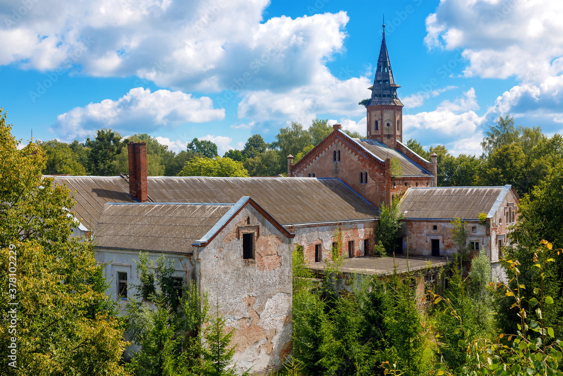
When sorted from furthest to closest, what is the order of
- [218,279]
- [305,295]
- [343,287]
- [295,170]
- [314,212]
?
1. [295,170]
2. [314,212]
3. [343,287]
4. [305,295]
5. [218,279]

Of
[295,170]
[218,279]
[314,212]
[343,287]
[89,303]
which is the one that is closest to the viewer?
[89,303]

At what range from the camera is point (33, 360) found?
11.3 m

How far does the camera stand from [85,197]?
24266 mm

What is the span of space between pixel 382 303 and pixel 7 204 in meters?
15.7

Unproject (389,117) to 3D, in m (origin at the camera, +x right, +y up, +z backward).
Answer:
(10.66, 6.92, -45.59)

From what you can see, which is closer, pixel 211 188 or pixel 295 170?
pixel 211 188

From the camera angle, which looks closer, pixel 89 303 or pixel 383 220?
pixel 89 303

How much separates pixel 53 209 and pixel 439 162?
65.9 m

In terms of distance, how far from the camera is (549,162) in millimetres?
50625

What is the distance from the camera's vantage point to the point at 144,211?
73.7ft

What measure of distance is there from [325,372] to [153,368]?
7663 millimetres

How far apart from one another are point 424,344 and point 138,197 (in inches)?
671

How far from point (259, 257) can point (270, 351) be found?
422cm

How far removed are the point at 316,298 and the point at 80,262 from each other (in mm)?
12614

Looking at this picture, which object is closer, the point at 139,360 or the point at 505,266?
the point at 139,360

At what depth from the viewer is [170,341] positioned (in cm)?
1559

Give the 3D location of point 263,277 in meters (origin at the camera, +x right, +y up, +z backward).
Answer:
(-0.77, -3.87, -20.02)

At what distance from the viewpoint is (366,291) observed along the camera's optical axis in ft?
73.8

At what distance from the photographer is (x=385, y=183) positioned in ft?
119

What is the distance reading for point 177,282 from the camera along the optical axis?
59.8ft

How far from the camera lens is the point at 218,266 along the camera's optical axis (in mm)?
18375

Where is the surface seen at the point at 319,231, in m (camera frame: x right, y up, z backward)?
(2.48, -2.86, -30.22)
